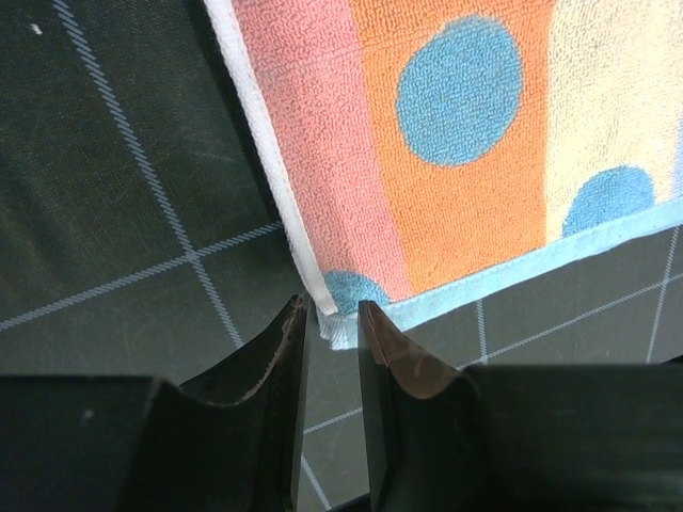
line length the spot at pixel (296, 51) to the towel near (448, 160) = 61 millimetres
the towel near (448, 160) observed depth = 142 millimetres
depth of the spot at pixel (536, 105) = 141 millimetres
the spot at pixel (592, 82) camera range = 143 millimetres
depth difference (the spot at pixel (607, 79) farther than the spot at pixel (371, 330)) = 32 millimetres
